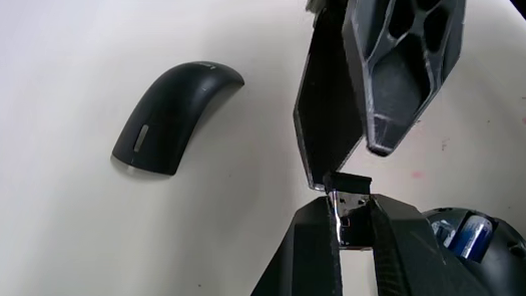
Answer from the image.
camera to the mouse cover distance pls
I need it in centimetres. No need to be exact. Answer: 27 centimeters, roughly.
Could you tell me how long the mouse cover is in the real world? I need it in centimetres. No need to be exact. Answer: 10 centimeters.
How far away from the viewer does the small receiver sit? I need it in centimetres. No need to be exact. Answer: Roughly 10 centimeters.
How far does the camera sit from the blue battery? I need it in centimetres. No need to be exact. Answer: About 18 centimeters.
